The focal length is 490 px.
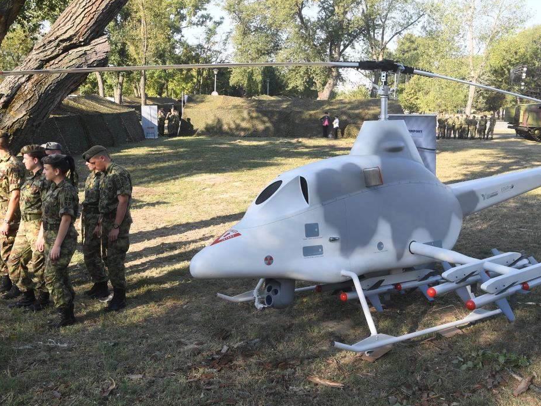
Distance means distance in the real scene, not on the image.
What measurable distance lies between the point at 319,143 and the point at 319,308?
21053mm

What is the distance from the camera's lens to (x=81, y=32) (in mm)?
6736

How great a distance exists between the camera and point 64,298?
5.00 m

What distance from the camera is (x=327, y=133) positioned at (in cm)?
3024

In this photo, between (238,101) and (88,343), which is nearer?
(88,343)

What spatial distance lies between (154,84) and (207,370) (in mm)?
58161

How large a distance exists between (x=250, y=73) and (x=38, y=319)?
4968 cm

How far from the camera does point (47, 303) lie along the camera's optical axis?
18.2 feet

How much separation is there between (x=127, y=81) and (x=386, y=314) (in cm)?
4837

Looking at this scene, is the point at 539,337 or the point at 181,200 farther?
the point at 181,200

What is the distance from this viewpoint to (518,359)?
432cm

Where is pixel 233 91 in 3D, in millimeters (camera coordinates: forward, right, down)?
(61878, -4710, -14227)

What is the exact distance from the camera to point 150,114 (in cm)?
2895

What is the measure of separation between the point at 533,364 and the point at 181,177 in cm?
1194

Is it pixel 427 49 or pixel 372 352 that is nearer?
pixel 372 352

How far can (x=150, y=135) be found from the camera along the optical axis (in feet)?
96.1

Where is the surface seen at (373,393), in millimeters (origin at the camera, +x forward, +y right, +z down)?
(3905, 821, 1518)

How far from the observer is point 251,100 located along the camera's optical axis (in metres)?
33.0

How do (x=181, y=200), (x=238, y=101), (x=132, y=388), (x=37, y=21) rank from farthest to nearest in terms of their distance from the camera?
(x=238, y=101) → (x=37, y=21) → (x=181, y=200) → (x=132, y=388)

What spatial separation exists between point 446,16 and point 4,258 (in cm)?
3879

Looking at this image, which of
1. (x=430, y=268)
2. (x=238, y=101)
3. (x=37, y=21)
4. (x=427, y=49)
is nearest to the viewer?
(x=430, y=268)

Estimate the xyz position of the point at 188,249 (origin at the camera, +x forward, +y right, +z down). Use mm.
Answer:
(7879, -1325, 743)

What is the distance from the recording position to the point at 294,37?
40986 mm
